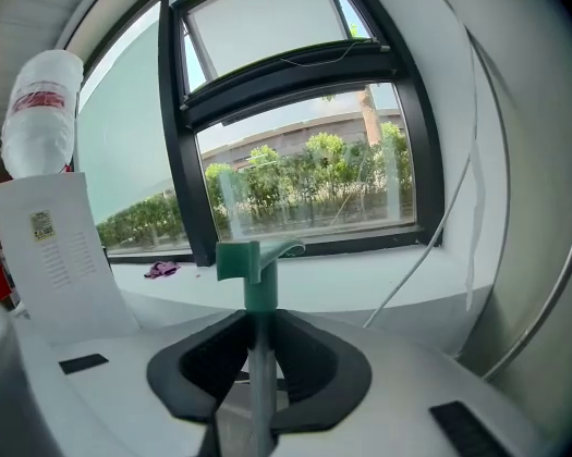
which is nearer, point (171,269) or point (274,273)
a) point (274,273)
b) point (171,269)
a) point (274,273)
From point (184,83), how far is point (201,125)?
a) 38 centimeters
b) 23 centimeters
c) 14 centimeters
b) 23 centimeters
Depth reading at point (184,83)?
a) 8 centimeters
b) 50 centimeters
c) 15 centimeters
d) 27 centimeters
b) 50 centimeters
